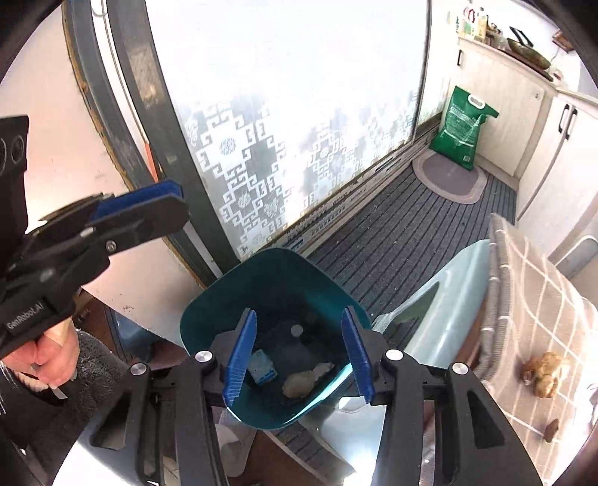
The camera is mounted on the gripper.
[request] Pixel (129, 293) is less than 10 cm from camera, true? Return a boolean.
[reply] False
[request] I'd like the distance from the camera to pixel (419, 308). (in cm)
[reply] 32.8 cm.
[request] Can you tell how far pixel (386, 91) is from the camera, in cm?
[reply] 51.0 cm.
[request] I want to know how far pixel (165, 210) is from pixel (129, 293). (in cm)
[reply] 28.1 cm.
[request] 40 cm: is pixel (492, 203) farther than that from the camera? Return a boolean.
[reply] True
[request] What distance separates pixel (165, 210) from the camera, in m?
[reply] 0.087 m.
